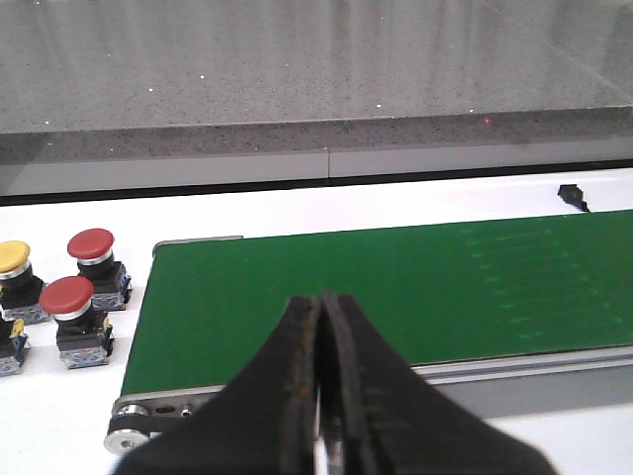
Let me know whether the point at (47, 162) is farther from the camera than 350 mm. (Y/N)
Y

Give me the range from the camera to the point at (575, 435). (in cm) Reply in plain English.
The distance from the camera to the point at (575, 435) is 35.9 cm.

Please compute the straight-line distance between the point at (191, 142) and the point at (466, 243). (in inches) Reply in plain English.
Measured in 3D, the distance from the point at (191, 142) to the point at (466, 243) is 13.3 in.

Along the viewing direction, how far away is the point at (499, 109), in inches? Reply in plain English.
Seen from the camera, the point at (499, 109) lies at a depth of 23.2 in.

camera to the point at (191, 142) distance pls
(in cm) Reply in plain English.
The depth of the point at (191, 142) is 57.8 cm.

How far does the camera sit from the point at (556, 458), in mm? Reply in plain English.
The point at (556, 458) sits 347 mm from the camera.

